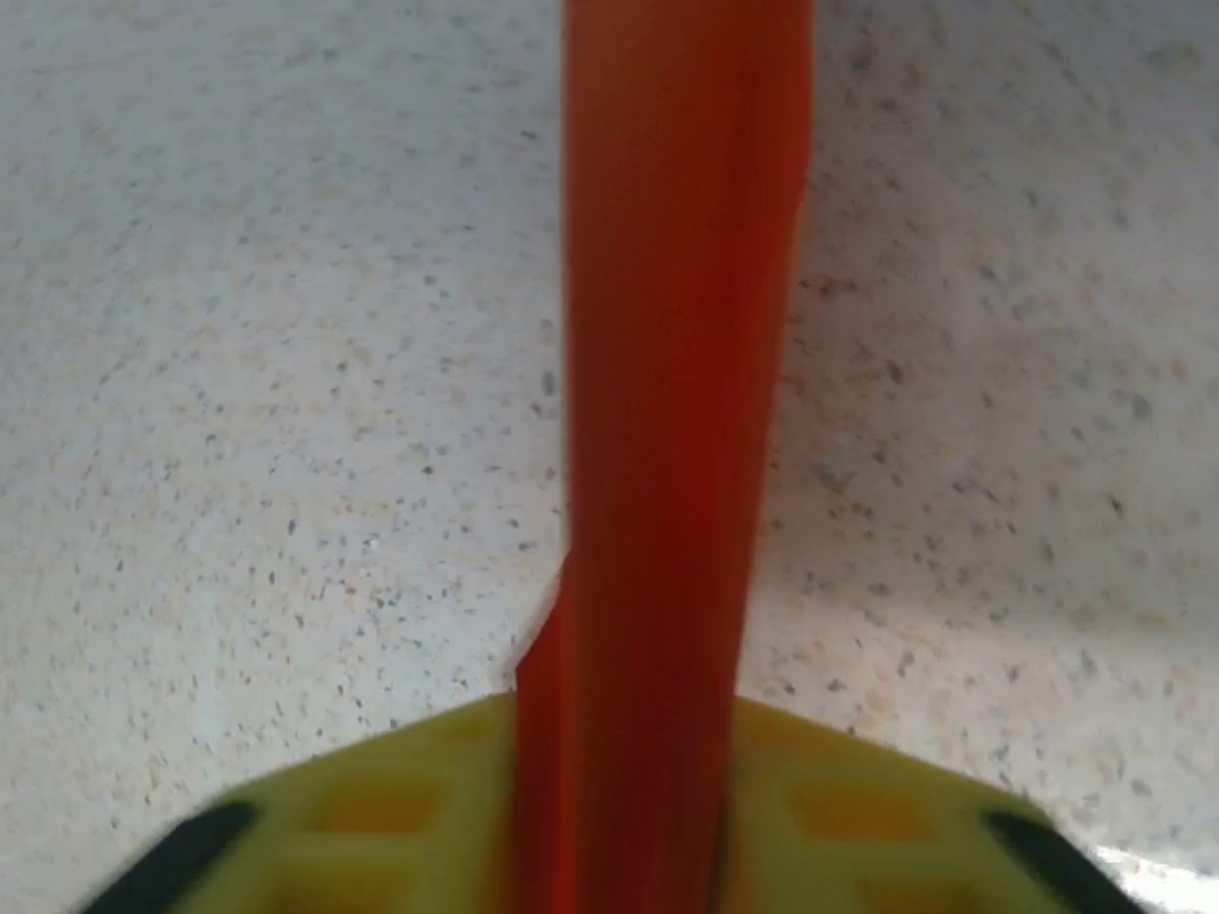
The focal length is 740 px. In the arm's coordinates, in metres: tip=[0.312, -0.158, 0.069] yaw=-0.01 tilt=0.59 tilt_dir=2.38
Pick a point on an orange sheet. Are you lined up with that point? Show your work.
Orange sheet: pixel (688, 94)
Going straight down, the gripper lands at: (748, 615)
Offset right in the image ≈ -0.007 m
Offset up in the image ≈ 0.093 m
Image right, in the arm's axes = (cos(yaw), sin(yaw)) = (cos(-0.01), sin(-0.01)) = (1.000, -0.010)
Image up, in the arm's axes = (-sin(yaw), cos(yaw)) = (0.010, 1.000)
Move = offset right × image right + offset up × image up = -0.007 × (1.000, -0.010) + 0.093 × (0.010, 1.000) = (-0.006, 0.093) m
Goal = tip + move = (0.312, -0.158) + (-0.006, 0.093) = (0.306, -0.065) m
Distance to move = √((-0.006)² + 0.093²) = 0.093 m
Lined up (within 0.02 m)? 0.093 ≥ 0.02, so no
